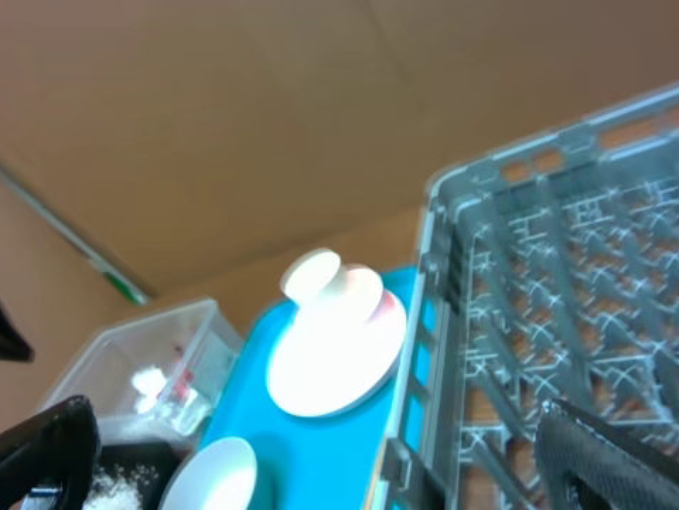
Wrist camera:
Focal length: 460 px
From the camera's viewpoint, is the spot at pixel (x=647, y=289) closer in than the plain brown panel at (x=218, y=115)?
yes

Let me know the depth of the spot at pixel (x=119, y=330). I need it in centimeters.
74 centimetres

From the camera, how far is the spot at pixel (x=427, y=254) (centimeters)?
44 centimetres

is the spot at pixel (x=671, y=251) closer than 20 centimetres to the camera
no

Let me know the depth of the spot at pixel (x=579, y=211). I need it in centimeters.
48 centimetres

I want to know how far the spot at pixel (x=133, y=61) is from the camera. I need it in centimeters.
66 centimetres

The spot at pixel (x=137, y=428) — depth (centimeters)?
56 centimetres

